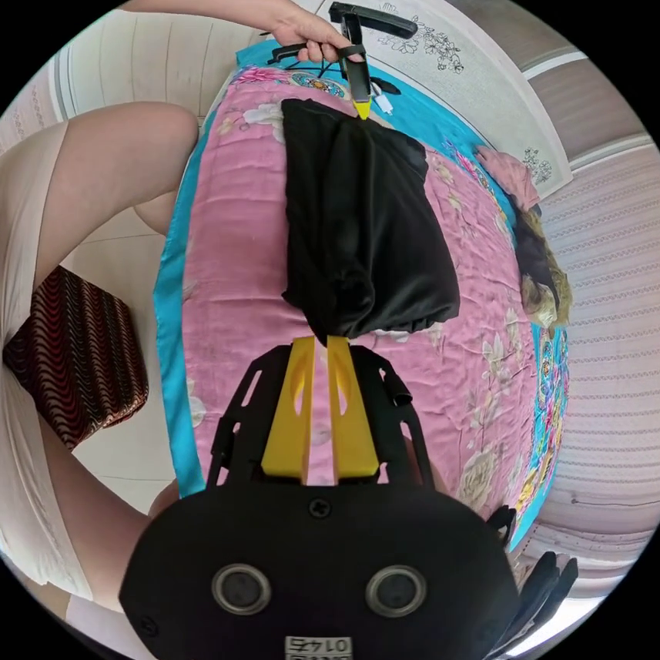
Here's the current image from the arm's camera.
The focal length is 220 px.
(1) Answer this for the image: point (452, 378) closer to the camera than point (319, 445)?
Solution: No.
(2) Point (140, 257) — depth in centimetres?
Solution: 66.3 centimetres.
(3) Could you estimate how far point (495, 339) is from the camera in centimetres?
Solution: 43.7 centimetres.
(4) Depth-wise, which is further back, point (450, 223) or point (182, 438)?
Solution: Point (450, 223).
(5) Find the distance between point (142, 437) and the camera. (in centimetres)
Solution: 60.0 centimetres.
